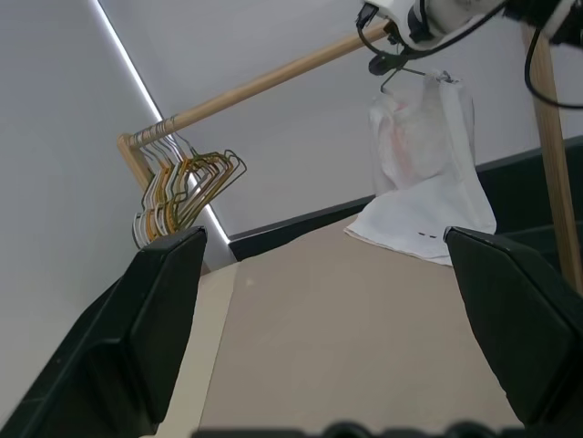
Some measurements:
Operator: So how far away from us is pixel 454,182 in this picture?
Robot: 576 mm
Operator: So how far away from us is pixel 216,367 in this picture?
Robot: 494 mm
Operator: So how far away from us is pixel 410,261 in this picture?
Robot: 523 mm
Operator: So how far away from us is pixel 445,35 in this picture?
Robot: 402 mm
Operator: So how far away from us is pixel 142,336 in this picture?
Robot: 63 mm
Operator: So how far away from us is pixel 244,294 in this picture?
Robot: 647 mm
